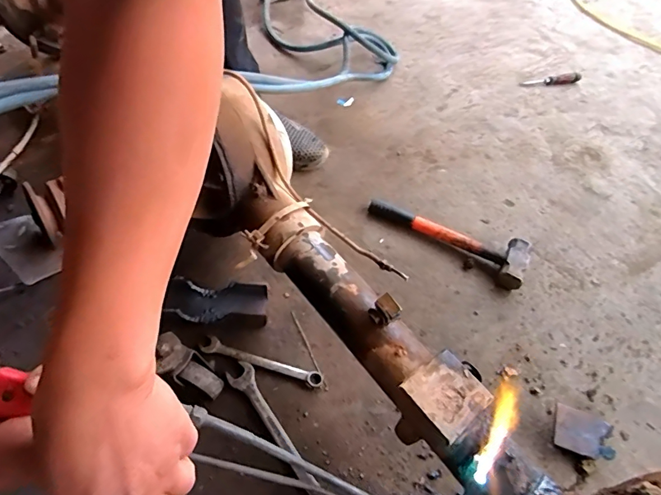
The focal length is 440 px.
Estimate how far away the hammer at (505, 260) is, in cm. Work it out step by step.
Edge pixels: (367, 209), (530, 253)
True span parallel to the image plane ≈ 33.8 cm
Apparent span = √((530 - 367)² + (253 - 209)²) = 169 px
Depth = focal length · true span / apparent span = 440 · 33.8 / 169 = 88.0 cm
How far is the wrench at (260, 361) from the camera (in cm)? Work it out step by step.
Edge pixels: (202, 342), (323, 381)
True span parallel to the image plane ≈ 20.7 cm
Apparent span = √((323 - 202)² + (381 - 342)²) = 127 px
Depth = focal length · true span / apparent span = 440 · 20.7 / 127 = 71.7 cm
